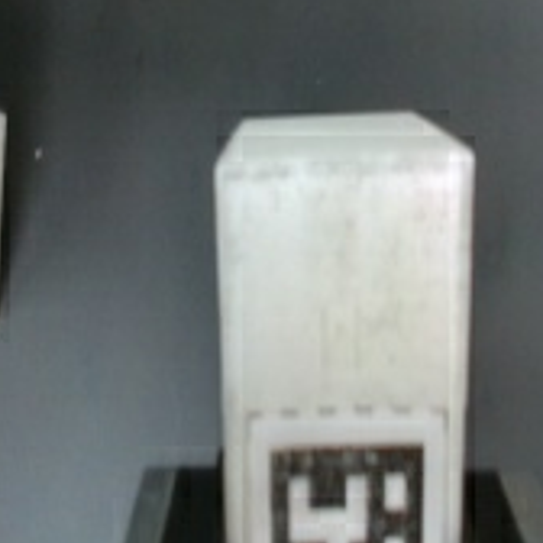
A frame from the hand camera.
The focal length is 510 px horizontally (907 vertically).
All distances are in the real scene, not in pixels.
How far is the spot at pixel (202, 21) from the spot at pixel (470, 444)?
Taking depth into account, the spot at pixel (202, 21) and the spot at pixel (470, 444) are 8.9 centimetres apart.

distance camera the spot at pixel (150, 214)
From the viewpoint of this photo, the spot at pixel (150, 214) is 12.7 centimetres away.

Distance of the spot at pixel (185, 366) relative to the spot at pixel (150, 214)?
The distance from the spot at pixel (150, 214) to the spot at pixel (185, 366) is 2.3 centimetres.

